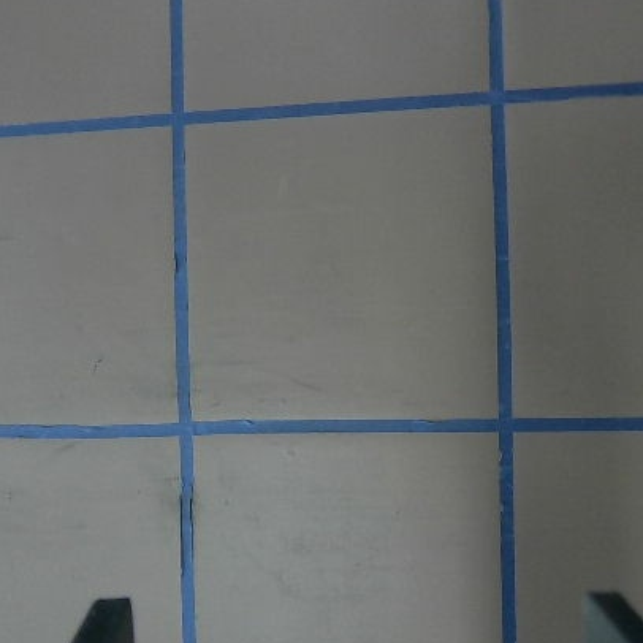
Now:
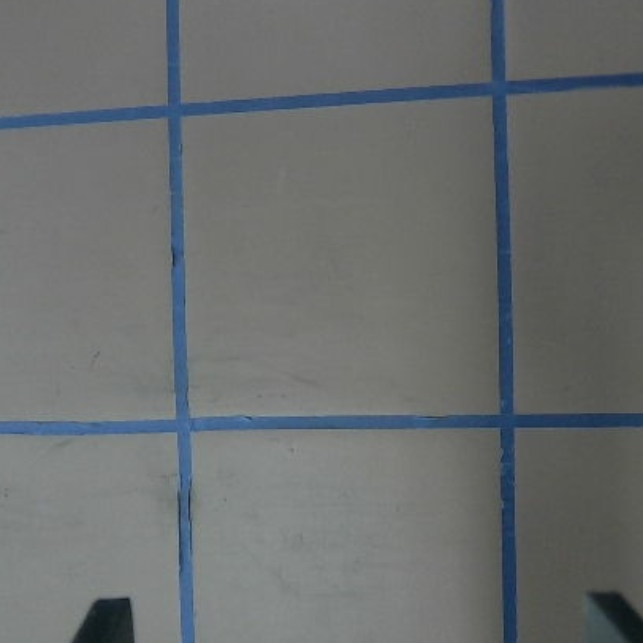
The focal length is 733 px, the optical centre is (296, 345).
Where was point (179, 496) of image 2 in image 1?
[181, 499]
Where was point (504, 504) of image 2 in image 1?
[503, 507]
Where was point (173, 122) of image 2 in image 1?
[176, 131]
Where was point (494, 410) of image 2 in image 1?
[493, 415]
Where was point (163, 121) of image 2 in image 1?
[167, 129]
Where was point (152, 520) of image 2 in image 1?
[154, 523]
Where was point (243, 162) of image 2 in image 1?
[245, 169]
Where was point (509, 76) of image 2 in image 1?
[507, 86]
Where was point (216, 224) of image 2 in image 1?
[218, 230]
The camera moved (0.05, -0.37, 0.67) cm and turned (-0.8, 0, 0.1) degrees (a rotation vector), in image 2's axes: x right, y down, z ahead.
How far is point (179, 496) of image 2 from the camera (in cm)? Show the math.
In image 1: (181, 499)
Lens distortion: small
Without the rotation = (181, 499) rotated by (0.8, 0, -0.1) degrees = (182, 489)
Parallax in y = 489 - 496 = -7 px, too small to triangulate
Estimated depth ≈ 56.0 cm
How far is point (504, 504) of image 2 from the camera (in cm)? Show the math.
In image 1: (503, 507)
Lens distortion: small
Without the rotation = (503, 507) rotated by (0.8, 0, -0.1) degrees = (503, 496)
Parallax in y = 496 - 504 = -8 px, too small to triangulate
Estimated depth ≈ 52.8 cm
